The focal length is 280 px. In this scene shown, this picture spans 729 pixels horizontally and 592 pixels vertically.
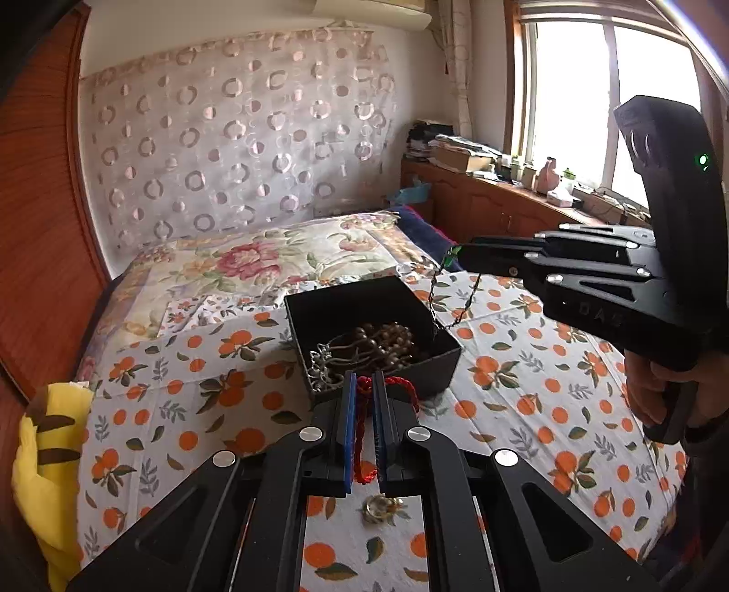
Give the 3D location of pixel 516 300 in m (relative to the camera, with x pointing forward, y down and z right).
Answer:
(0.377, -0.014, 0.229)

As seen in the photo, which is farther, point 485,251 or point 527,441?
point 527,441

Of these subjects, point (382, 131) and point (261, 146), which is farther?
point (382, 131)

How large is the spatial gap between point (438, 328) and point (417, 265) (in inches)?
26.83

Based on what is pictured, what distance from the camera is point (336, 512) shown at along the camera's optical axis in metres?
0.163

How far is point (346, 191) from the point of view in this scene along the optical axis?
6.640 ft

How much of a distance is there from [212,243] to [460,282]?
1.190 metres

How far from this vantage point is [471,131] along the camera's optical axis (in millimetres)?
1718

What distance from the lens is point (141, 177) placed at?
51.36 inches

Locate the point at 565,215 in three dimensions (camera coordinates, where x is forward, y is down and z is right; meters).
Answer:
(1.009, -0.442, 0.939)

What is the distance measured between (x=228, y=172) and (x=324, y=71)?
3.269 feet

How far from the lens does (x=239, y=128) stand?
1460 mm

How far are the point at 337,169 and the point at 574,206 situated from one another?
1.631 meters

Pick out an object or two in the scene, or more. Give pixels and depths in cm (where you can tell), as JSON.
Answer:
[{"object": "yellow striped plush toy", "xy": [41, 455]}, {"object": "floral pillow", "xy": [254, 259], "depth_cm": 103.7}, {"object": "black open box", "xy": [437, 364], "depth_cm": 21.8}, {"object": "red twisted cord", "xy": [361, 436]}, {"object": "wooden cabinet", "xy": [501, 204], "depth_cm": 135.9}, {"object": "green-stone necklace", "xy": [449, 257]}]

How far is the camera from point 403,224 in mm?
1338

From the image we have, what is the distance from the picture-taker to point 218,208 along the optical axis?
1.718 meters

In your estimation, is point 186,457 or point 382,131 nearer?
point 186,457

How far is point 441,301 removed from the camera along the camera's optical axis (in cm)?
37.2
